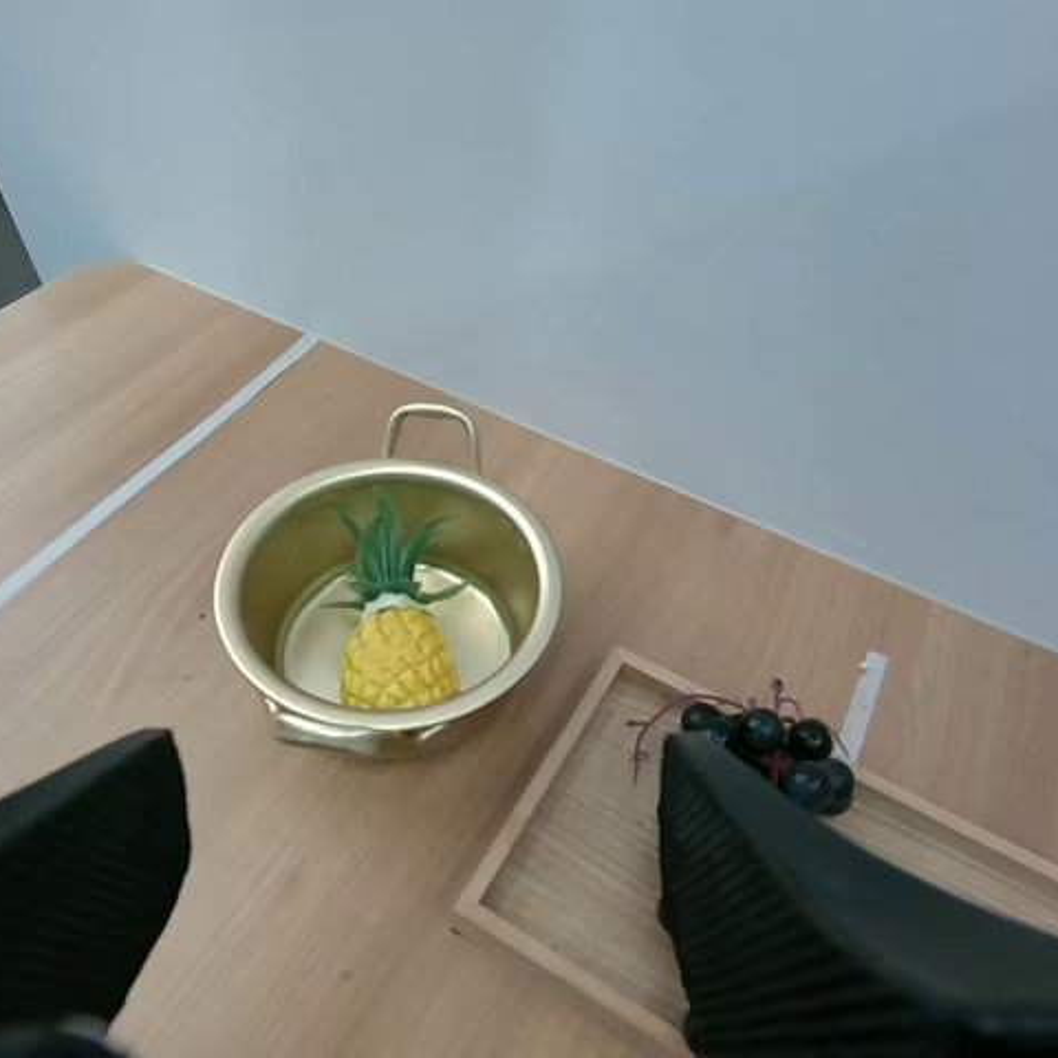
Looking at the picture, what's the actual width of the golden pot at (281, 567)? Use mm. 161 mm
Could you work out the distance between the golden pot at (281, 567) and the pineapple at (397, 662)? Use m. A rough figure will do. 0.10 m
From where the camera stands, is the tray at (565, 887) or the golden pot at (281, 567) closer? the tray
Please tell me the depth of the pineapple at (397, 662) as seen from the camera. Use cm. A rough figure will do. 40 cm
